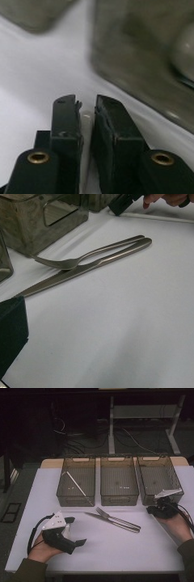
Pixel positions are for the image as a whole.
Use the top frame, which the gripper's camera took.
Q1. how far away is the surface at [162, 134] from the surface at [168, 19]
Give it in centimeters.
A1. about 5.7 cm

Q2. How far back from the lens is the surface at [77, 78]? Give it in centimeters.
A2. about 12.3 cm

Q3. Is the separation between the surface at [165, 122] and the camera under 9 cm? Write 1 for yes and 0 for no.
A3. 0

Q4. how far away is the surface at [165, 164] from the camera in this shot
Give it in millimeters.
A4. about 68 mm

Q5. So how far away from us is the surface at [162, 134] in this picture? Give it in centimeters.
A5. about 11.7 cm

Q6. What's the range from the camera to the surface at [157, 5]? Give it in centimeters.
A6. about 7.3 cm

